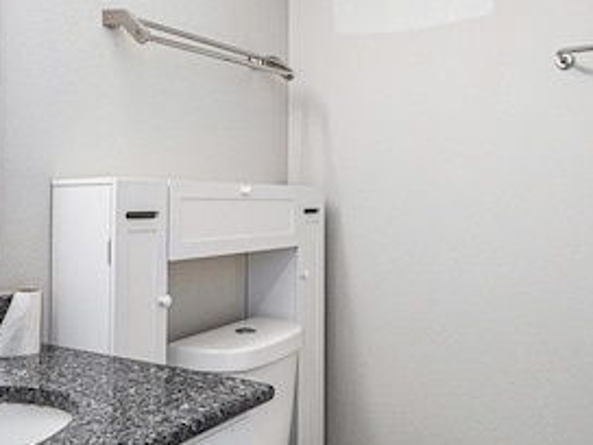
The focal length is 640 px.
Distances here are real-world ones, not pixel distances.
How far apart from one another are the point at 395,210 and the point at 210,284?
0.61 m

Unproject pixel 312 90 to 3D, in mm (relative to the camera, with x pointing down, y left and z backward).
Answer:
(-448, -54, -2135)

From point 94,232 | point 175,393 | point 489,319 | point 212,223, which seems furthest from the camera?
point 489,319

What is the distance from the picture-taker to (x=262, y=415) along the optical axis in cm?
165

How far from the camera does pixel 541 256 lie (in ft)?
5.80

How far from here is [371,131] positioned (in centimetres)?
202

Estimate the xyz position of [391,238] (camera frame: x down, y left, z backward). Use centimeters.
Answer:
(5, -29, -199)

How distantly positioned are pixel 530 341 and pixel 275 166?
0.94 m

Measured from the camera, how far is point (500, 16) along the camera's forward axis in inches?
70.8

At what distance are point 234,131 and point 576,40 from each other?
0.99 metres

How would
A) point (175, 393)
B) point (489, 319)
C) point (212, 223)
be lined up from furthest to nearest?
point (489, 319) > point (212, 223) > point (175, 393)

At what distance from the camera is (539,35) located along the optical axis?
1.75 meters

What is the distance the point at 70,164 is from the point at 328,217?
926 mm

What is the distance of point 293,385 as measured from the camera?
181 cm

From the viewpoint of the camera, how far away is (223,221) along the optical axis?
1603mm

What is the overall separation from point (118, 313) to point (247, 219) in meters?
0.50

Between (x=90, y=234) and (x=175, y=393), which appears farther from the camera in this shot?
(x=90, y=234)

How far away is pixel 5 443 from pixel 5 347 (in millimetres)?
241

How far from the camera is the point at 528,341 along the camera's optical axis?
1794mm

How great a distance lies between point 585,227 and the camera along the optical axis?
171 cm

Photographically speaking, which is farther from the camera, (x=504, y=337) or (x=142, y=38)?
(x=504, y=337)

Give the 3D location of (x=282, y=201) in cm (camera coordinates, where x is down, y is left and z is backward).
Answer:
(-6, 4, -183)

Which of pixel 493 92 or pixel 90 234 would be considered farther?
pixel 493 92
